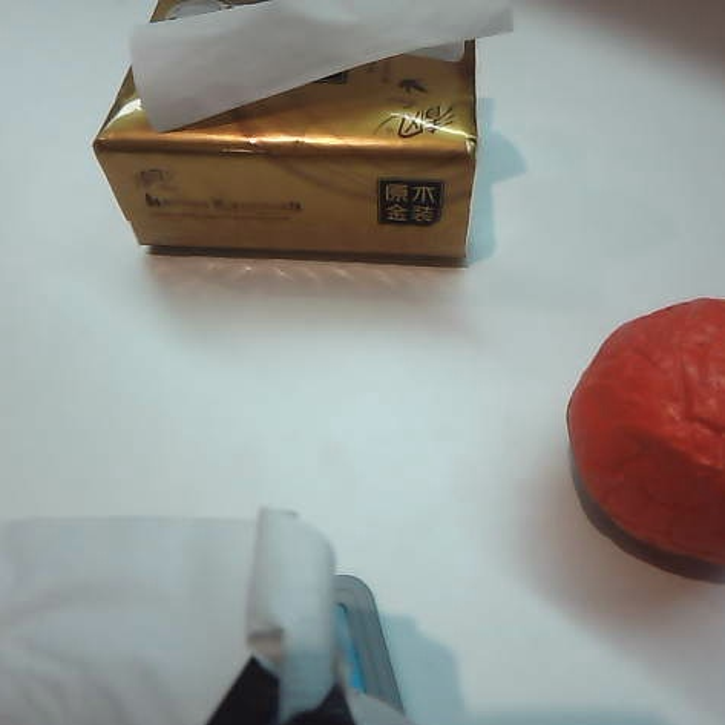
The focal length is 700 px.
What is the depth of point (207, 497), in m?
0.231
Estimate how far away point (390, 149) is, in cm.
23.5
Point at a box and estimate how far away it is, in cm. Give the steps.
Pixel: (351, 164)
Edges: (95, 152), (474, 152)
Apparent size = 474 - 95 = 379 px
True size ≈ 13.1 cm
Depth = focal length * true size / apparent size = 700 * 13.1 / 379 = 24.2 cm
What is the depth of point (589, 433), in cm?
19.3
